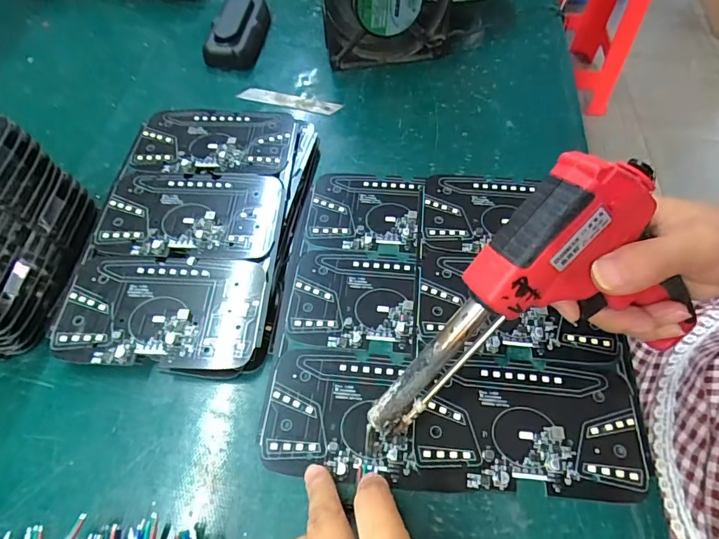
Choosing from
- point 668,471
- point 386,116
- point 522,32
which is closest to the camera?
point 668,471

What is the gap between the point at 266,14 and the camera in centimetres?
49.5

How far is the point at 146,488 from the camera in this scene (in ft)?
0.838

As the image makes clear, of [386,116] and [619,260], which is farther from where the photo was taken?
[386,116]

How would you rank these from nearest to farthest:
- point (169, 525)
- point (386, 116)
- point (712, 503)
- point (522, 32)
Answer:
point (169, 525) < point (712, 503) < point (386, 116) < point (522, 32)

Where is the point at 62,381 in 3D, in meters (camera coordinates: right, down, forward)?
(-0.190, 0.072, 0.288)

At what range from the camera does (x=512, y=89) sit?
1.437 ft

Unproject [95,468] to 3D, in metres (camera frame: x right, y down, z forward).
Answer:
(-0.153, 0.116, 0.261)

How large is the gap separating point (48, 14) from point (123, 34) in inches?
4.13

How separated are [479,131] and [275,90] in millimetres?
202

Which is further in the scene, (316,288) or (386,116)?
(386,116)

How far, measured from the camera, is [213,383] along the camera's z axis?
28.8cm

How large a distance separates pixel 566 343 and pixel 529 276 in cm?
11.6

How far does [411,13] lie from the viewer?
0.424 m

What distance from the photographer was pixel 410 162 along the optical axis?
39.0cm

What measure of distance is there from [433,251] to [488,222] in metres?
0.051

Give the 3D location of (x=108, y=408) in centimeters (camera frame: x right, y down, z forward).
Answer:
(-15.6, 8.6, 27.9)

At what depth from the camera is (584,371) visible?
28.5cm

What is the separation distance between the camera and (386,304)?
1.028 feet

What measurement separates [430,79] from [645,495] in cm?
38.5

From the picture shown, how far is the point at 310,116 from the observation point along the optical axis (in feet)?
1.376

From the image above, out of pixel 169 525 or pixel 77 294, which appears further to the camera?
pixel 77 294

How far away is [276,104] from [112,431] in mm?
308
